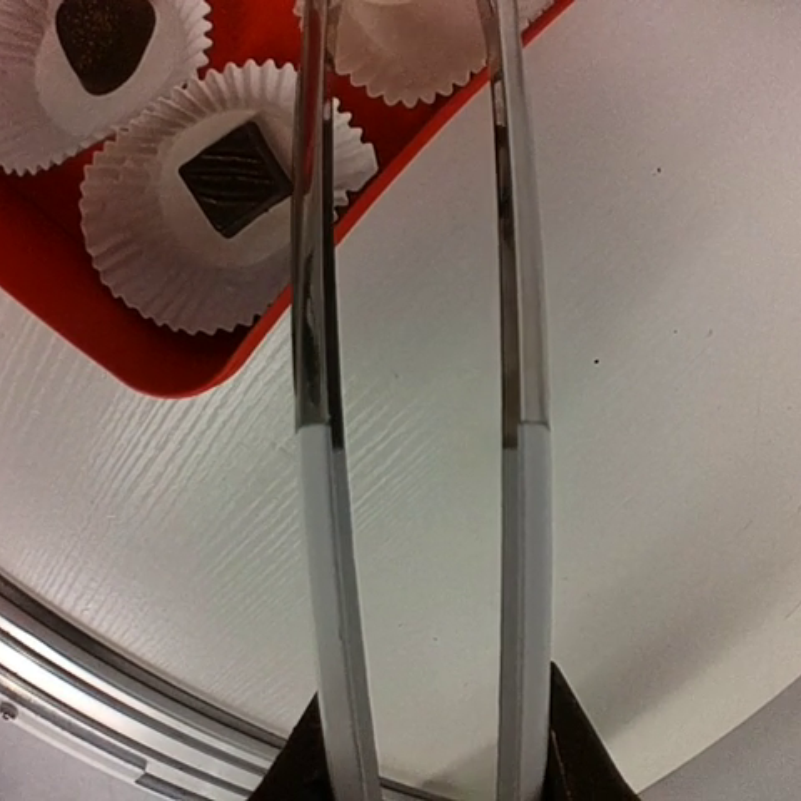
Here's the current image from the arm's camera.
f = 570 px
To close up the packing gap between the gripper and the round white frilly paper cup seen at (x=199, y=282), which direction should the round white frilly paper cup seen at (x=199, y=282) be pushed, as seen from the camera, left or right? right
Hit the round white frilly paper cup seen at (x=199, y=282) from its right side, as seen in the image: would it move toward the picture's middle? no
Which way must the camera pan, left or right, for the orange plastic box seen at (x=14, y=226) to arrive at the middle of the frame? left
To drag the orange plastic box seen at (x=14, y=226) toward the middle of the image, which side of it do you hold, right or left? right
